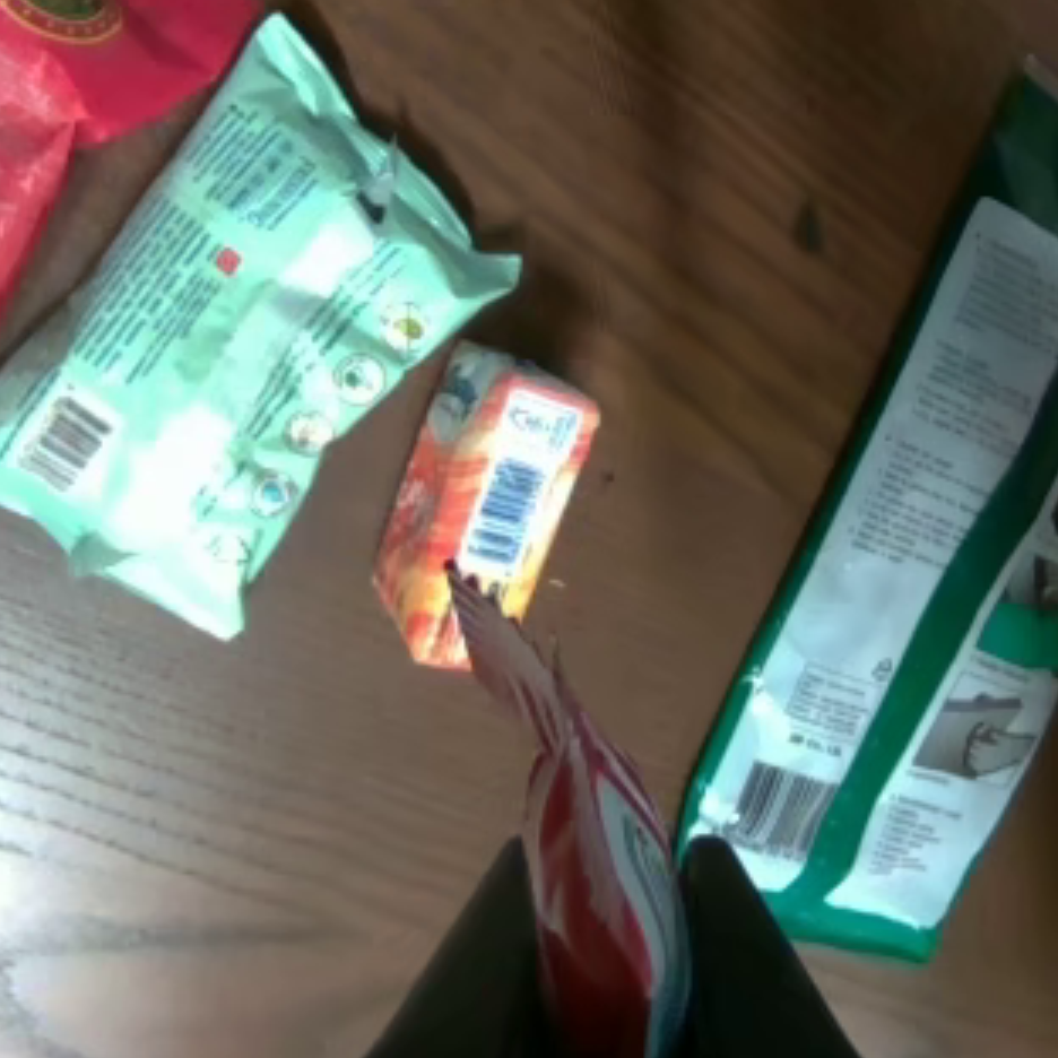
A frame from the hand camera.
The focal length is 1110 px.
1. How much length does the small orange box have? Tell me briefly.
Maybe 0.077 meters.
